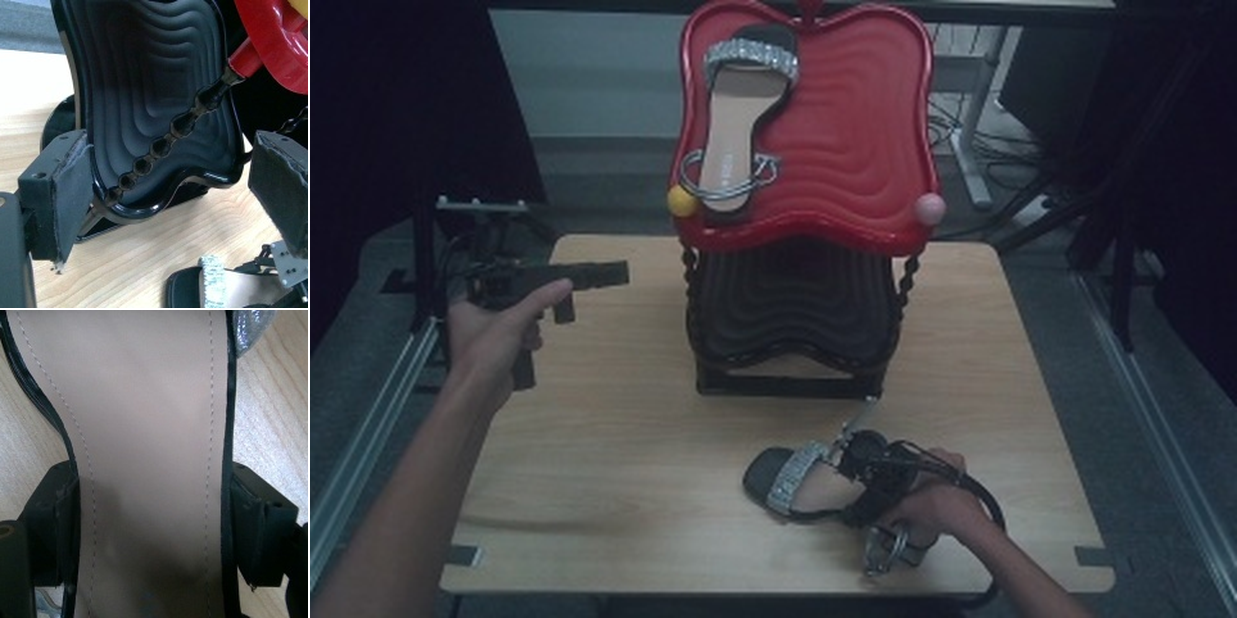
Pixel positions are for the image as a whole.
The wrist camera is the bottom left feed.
Of the insole at (153, 438) and the surface at (277, 400), which one is farther from the camera? Answer: The surface at (277, 400)
Let me know the depth of the surface at (113, 603). I need it in inches. A rough figure will do. Answer: 3 inches
is the camera less than 1 inch away from the surface at (70, 382)
Return a boolean. Answer: False
What's the range from the camera to the surface at (180, 347) in inches? A rough figure will do. Answer: 4 inches
